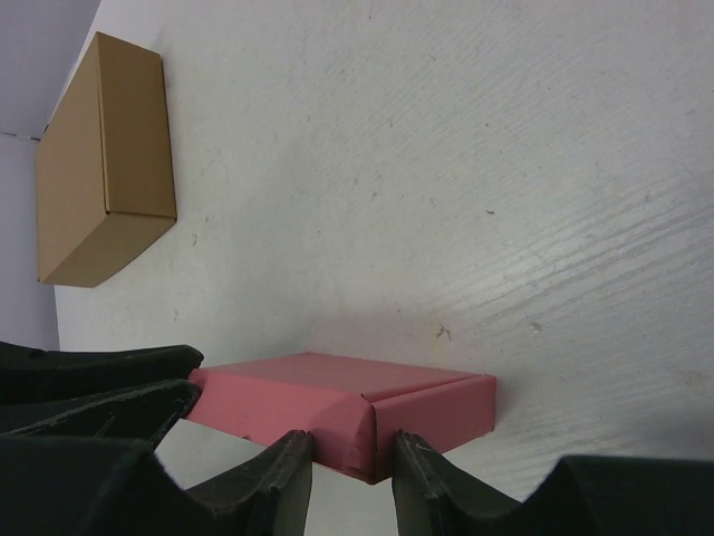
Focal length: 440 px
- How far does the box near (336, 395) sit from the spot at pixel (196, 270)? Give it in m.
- 0.274 m
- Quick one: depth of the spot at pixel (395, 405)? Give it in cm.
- 14.0 cm
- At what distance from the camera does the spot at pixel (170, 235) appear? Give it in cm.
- 41.9 cm
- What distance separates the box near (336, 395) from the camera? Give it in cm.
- 14.4 cm
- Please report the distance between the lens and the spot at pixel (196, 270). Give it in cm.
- 38.1 cm
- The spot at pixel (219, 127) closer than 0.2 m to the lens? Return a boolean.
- False
